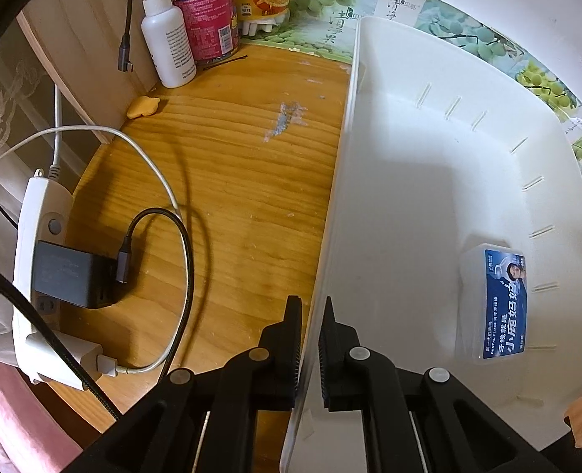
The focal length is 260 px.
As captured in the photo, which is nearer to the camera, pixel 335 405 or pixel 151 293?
pixel 335 405

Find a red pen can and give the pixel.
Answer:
[208,19]

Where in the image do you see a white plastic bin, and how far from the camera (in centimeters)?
[411, 194], 18.9 centimeters

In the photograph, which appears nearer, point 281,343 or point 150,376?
point 281,343

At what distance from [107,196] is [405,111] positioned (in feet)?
0.995

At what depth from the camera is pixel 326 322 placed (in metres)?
0.087

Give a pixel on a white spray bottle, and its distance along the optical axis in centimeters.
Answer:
[168, 40], 17.3 centimeters

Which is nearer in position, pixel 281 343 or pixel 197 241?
pixel 281 343

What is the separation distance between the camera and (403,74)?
195 millimetres

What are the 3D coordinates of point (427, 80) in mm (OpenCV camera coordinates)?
(132, -156, 190)

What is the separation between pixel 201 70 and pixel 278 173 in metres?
0.179

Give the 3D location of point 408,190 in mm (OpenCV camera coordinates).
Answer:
(96, -38, 190)

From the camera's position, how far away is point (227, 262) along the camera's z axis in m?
0.182

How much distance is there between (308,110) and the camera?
22.4cm

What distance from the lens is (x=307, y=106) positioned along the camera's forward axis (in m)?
0.226

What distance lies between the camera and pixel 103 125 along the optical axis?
19.0 centimetres

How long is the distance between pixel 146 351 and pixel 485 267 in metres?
0.260

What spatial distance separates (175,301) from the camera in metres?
0.172

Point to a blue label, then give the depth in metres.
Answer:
(501, 302), 0.131 metres

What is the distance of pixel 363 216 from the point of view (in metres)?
0.182

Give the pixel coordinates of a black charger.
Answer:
(70, 273)

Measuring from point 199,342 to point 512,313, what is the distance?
0.762 feet
